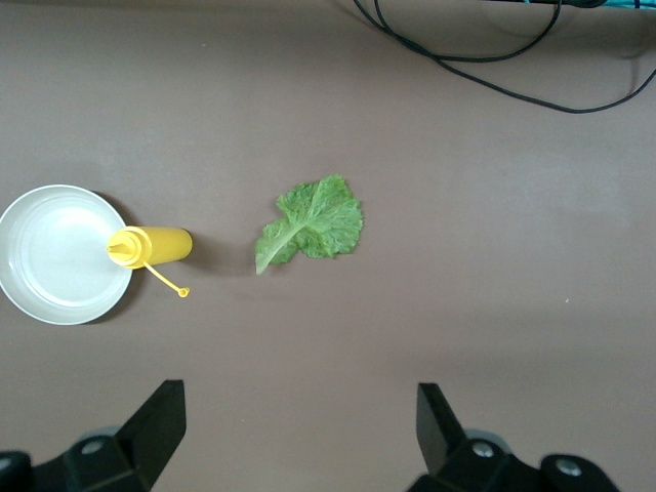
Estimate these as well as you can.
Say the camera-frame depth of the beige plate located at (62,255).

572 mm

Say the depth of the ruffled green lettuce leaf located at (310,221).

555 mm

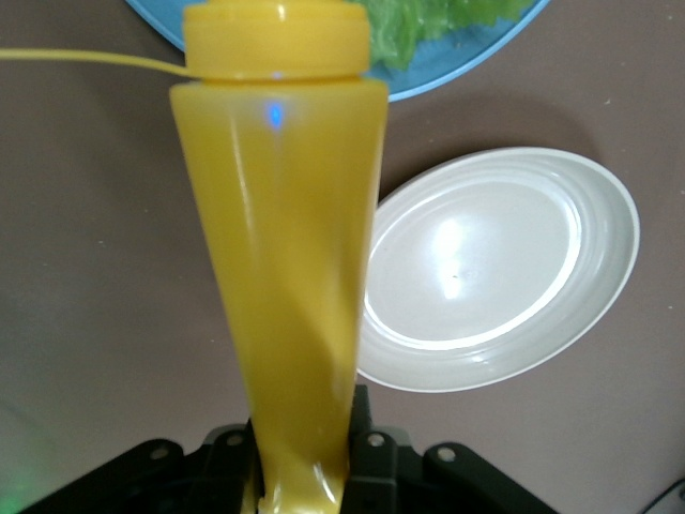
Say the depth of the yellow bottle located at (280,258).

72 mm

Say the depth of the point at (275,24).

61 mm

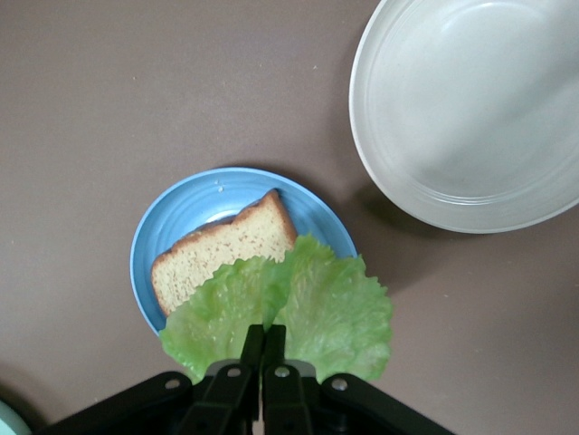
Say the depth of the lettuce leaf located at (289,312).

156 mm

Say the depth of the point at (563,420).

337 mm

